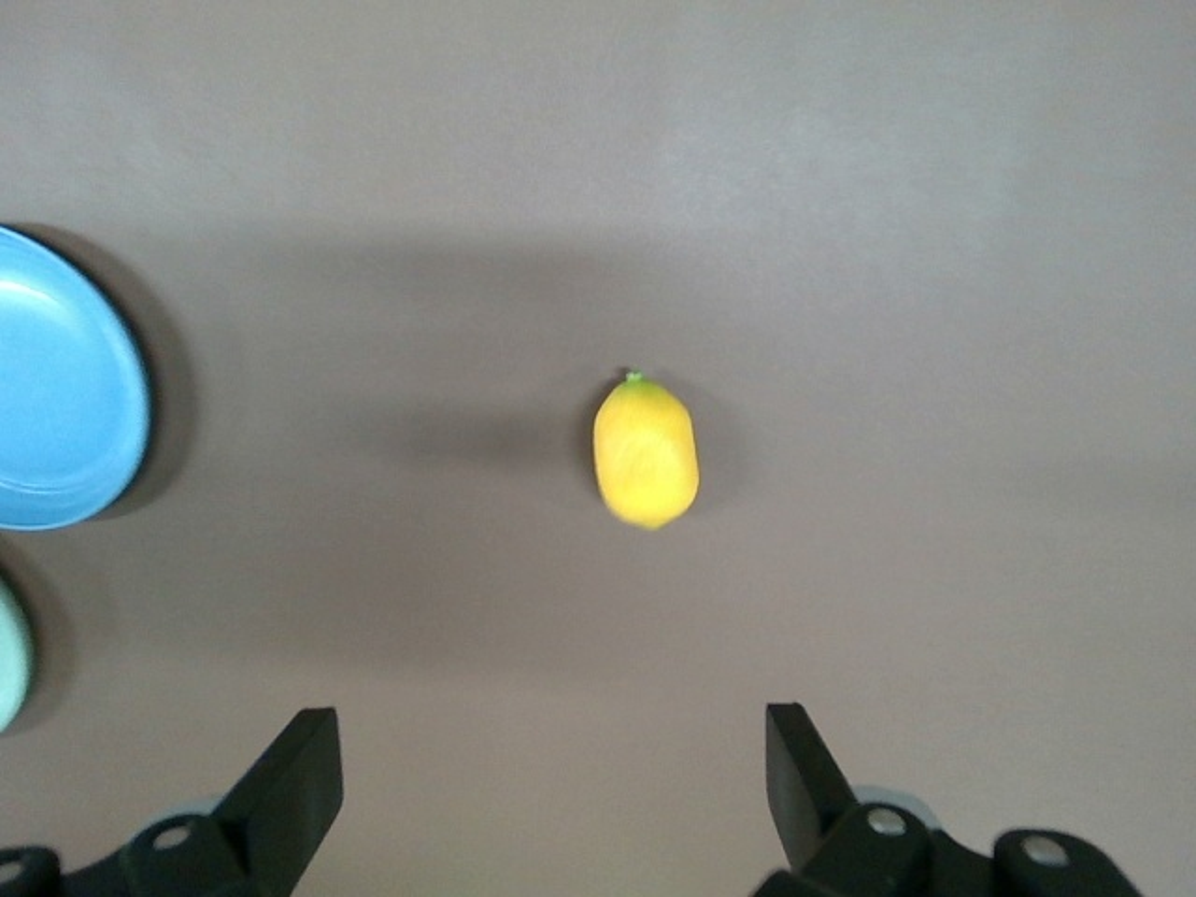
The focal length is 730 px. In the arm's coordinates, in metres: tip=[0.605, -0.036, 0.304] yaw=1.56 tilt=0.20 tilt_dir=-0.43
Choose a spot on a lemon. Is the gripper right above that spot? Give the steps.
Lemon: at (645, 453)
Spot straight below the gripper: (614, 425)
Error right in the picture ≈ 0.018 m
Error up in the picture ≈ -0.013 m
Picture right, in the arm's axes = (cos(yaw), sin(yaw)) = (cos(1.56), sin(1.56)) = (0.011, 1.000)
Picture up, in the arm's axes = (-sin(yaw), cos(yaw)) = (-1.000, 0.011)
Move = error right × picture right + error up × picture up = 0.018 × (0.011, 1.000) + (-0.013) × (-1.000, 0.011) = (0.013, 0.018) m
Target = tip + move = (0.605, -0.036) + (0.013, 0.018) = (0.618, -0.018) m
Length of the move = √(0.013² + 0.018²) = 0.022 m
Lined up (within 0.02 m)? 0.022 ≥ 0.02, so no
